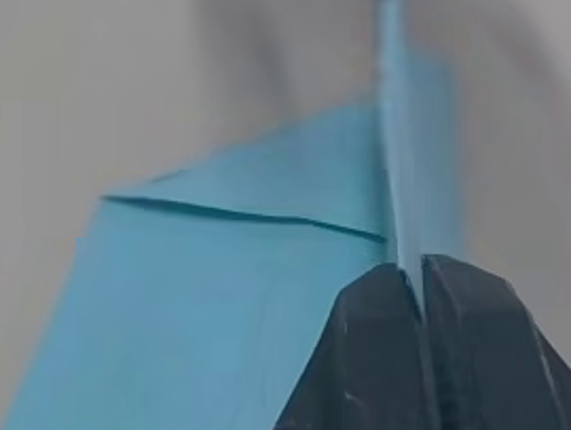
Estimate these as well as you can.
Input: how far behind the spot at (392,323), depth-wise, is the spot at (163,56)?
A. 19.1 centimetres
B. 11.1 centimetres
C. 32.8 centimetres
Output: B
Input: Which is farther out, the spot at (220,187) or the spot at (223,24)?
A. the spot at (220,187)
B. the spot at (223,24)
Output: B
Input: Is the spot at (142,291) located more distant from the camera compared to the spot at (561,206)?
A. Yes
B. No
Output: B
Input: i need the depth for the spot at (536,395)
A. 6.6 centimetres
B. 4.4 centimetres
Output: A
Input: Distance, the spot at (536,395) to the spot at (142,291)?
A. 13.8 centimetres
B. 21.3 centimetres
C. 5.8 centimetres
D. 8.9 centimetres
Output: D
